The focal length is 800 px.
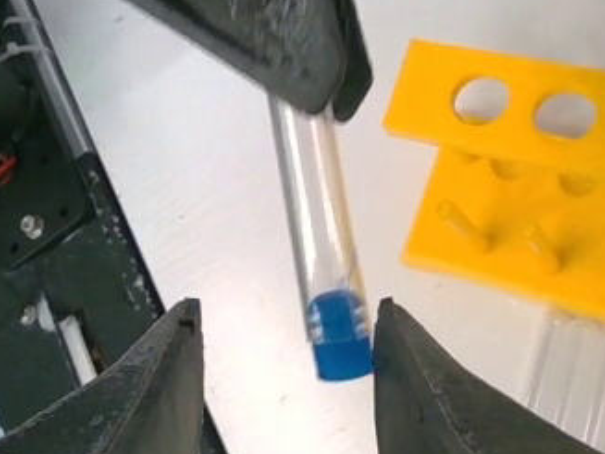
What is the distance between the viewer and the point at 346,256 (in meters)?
0.162

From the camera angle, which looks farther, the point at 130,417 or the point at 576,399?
the point at 576,399

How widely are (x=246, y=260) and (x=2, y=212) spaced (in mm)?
170

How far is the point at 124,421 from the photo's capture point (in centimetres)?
9.0

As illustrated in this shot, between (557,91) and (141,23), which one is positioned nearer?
(557,91)

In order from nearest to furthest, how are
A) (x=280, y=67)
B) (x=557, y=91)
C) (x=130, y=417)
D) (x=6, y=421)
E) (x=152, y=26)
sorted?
(x=130, y=417), (x=280, y=67), (x=557, y=91), (x=6, y=421), (x=152, y=26)

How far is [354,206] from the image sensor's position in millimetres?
409

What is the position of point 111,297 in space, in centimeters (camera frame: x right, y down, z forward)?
(-10.8, 4.0, 45.1)

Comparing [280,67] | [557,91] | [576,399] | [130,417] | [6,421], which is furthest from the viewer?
[6,421]

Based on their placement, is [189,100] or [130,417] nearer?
[130,417]

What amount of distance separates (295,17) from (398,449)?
3.25 inches

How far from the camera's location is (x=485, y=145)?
0.971ft

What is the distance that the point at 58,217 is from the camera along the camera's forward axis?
1.547 feet

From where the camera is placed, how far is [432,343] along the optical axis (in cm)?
12.2

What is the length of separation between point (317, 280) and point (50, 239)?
0.345 meters

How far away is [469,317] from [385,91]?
0.127 m

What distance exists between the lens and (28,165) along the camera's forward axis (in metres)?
0.491

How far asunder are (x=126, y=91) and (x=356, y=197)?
0.168 meters

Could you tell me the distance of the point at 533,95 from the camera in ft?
0.963

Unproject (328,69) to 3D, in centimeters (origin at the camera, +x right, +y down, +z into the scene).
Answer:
(0.5, -3.0, 15.1)

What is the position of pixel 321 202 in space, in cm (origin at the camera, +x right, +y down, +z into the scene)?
(0.4, -0.5, 16.0)

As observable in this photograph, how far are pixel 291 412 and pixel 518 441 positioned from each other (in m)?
0.319

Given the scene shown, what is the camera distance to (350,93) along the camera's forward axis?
6.60 inches
